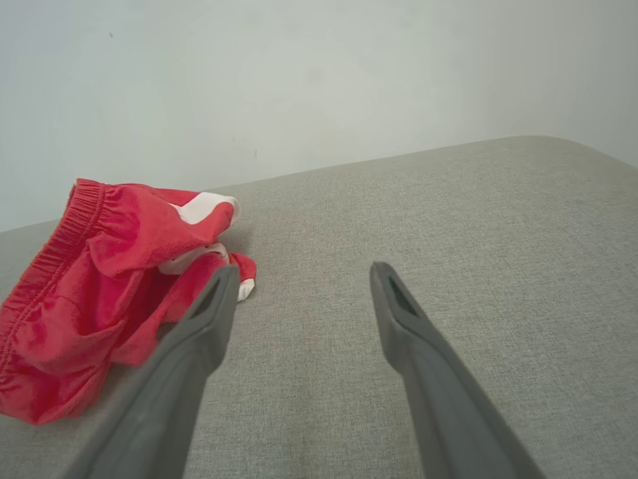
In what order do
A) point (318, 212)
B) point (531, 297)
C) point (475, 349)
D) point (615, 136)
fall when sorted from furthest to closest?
point (615, 136), point (318, 212), point (531, 297), point (475, 349)

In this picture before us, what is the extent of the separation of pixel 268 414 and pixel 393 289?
13.2 centimetres

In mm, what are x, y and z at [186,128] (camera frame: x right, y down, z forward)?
(-253, -213, 631)

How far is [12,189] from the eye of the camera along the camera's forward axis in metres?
0.693

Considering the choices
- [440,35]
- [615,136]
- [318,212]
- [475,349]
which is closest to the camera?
[475,349]

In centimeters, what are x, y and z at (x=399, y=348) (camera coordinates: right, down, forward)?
(2.1, 2.8, 8.2)

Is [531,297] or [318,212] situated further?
[318,212]

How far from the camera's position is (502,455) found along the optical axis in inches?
2.07

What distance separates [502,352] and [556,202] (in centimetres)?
18.4

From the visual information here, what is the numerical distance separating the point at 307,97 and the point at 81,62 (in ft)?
1.331

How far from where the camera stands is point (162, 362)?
68mm

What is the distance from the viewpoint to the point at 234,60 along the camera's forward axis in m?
0.576

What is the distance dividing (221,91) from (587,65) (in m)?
0.645

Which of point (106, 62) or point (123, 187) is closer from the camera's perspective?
point (123, 187)

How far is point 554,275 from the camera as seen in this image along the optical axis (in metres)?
0.222

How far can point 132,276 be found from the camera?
0.653ft

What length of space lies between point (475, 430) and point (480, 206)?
28.4 centimetres

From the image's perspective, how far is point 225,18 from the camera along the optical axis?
0.547 m

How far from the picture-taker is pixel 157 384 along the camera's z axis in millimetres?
63

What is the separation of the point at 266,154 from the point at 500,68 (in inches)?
17.48

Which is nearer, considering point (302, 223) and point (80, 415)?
point (80, 415)

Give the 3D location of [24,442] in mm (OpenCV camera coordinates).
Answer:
(-193, 132, 191)

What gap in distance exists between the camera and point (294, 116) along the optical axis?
0.619 metres
